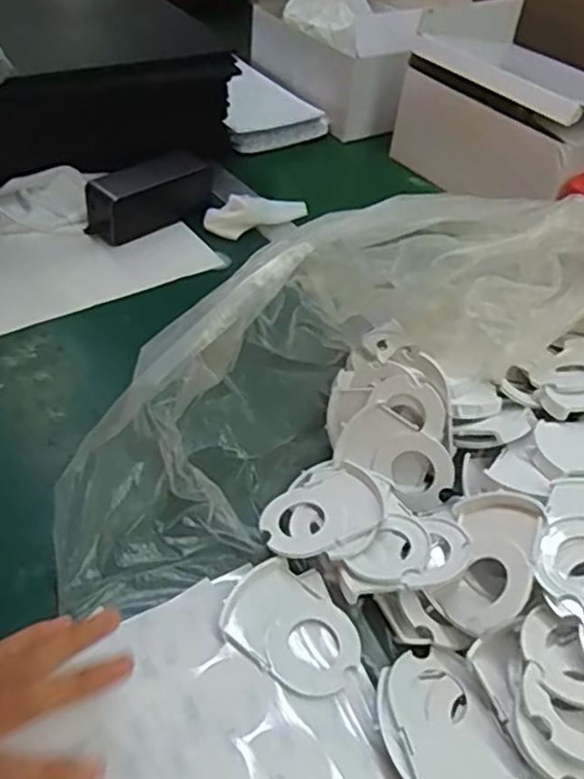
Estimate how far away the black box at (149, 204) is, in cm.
72.4
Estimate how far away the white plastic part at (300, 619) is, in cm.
39.5
